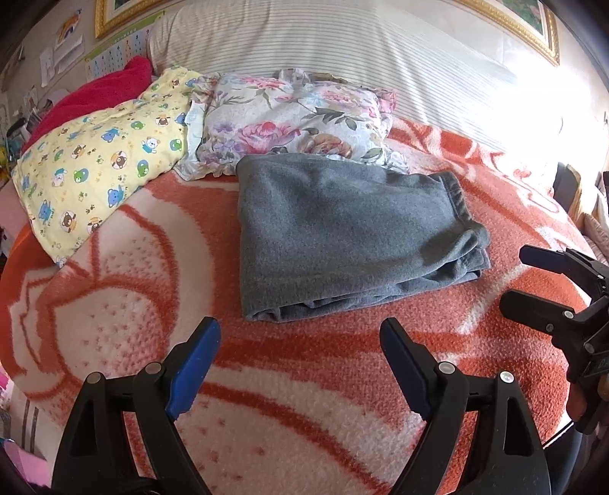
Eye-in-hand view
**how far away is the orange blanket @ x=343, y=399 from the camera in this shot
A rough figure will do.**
It's about 176 millimetres away.

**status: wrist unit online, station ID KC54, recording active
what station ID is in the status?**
KC54

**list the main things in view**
bed, patterned blanket, pillows, folded fabric, grippers, picture frames

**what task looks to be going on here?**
Someone seems to be folding a piece of cloth with hand-held grippers.

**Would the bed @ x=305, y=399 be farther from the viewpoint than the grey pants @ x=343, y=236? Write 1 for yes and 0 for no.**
0

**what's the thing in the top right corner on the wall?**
gold-framed picture

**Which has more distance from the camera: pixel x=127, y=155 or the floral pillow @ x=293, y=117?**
Farther: the floral pillow @ x=293, y=117

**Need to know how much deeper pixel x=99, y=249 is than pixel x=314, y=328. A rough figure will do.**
Looks like 47 millimetres.

